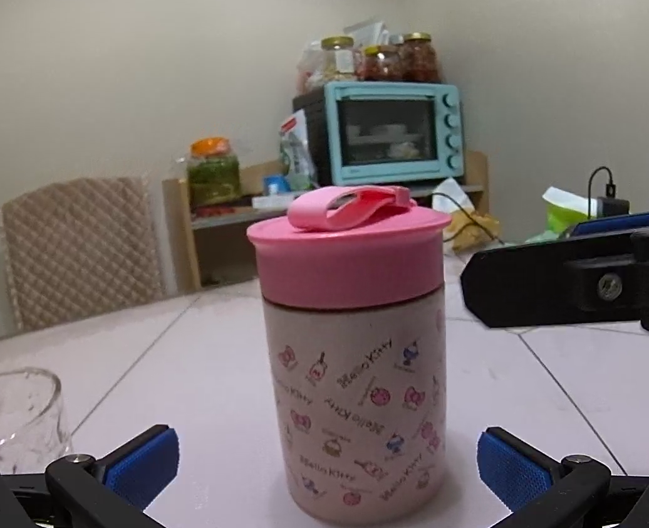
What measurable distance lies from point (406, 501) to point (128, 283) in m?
1.117

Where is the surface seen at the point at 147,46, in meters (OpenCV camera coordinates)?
(-0.511, -0.647, 1.203)

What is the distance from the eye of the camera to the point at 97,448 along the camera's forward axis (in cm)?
27.7

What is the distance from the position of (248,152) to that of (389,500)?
1285 millimetres

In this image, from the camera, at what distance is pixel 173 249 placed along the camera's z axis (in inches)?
51.00

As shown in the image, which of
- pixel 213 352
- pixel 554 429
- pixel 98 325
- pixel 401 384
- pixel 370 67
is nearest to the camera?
pixel 401 384

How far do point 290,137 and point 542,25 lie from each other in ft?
2.467

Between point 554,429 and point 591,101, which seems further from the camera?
point 591,101

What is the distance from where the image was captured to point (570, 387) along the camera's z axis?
11.85 inches

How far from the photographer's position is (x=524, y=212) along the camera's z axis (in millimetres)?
1207

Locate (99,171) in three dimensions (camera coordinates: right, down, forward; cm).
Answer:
(-63.3, -27.5, 120.7)

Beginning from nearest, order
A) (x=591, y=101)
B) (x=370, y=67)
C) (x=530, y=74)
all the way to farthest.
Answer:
1. (x=591, y=101)
2. (x=530, y=74)
3. (x=370, y=67)

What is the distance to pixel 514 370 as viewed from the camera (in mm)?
338

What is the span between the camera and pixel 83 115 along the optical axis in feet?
3.811

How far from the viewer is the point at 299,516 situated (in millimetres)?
210

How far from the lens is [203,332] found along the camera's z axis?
48.2 centimetres

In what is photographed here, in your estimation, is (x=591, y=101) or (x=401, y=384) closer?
(x=401, y=384)

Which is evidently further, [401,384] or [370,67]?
[370,67]

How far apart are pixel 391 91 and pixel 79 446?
1.194 meters

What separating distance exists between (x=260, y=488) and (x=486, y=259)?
187mm

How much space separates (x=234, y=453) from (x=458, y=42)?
4.509ft

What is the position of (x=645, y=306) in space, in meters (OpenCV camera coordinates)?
(0.067, 0.007, 0.081)

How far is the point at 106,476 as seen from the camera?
0.309 ft
